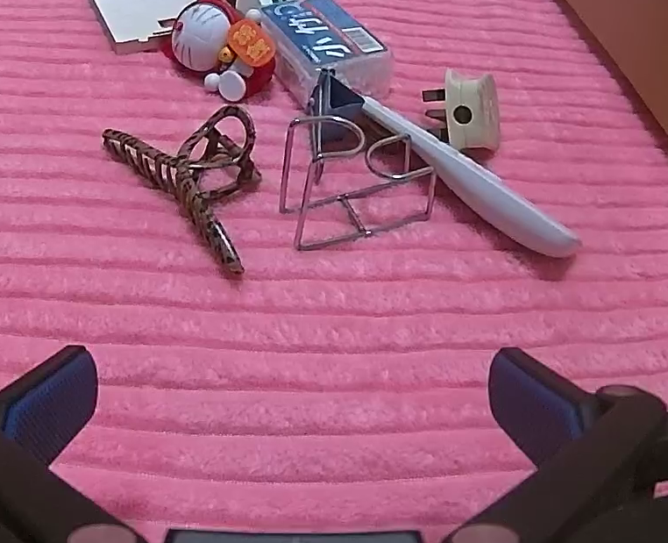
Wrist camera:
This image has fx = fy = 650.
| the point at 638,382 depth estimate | 259 mm |
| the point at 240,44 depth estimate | 336 mm |
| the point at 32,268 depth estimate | 256 mm |
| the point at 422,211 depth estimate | 306 mm |
